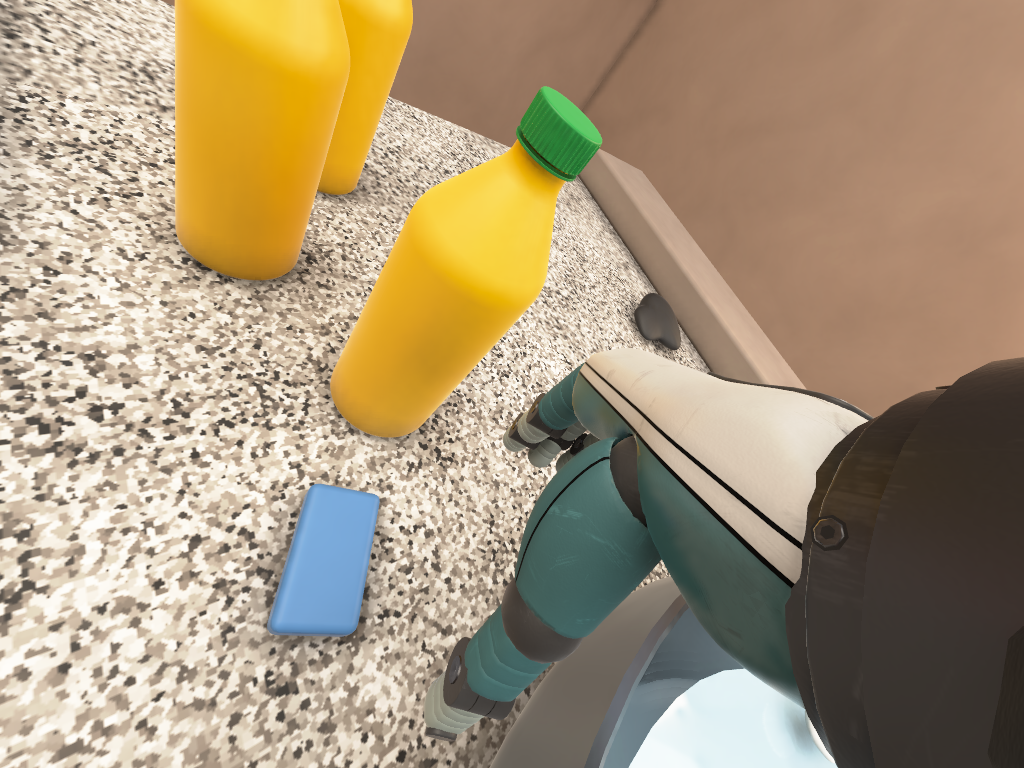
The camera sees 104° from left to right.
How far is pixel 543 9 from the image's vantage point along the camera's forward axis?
148.7 cm

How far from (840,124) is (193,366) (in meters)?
1.810

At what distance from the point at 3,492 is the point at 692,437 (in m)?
0.332

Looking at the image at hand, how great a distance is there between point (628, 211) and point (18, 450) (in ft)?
3.307

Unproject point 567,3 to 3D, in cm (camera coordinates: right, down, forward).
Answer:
(20.9, -143.3, 150.4)

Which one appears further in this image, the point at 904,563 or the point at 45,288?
the point at 45,288

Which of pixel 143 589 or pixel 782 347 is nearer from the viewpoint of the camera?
pixel 143 589

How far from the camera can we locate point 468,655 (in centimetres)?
11.2

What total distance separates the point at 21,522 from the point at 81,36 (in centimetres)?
47.5

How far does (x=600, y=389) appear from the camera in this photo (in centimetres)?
11.4

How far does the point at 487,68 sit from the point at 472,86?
0.085 meters

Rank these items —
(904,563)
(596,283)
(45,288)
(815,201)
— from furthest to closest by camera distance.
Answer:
(815,201), (596,283), (45,288), (904,563)

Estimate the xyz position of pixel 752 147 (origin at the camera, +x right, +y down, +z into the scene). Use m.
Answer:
(0.875, -0.861, 1.453)

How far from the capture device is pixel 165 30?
0.457 m

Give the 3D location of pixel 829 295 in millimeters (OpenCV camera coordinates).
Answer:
(1064, -297, 1338)

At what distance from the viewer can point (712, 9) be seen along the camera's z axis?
4.924 feet

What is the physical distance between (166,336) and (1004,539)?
0.393 meters

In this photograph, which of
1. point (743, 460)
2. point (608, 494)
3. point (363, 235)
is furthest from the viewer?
point (363, 235)

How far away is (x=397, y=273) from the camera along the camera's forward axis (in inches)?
9.21

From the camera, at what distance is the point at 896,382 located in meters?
1.242

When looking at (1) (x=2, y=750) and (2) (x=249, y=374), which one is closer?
(1) (x=2, y=750)

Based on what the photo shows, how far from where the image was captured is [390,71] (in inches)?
15.26

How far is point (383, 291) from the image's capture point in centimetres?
24.9
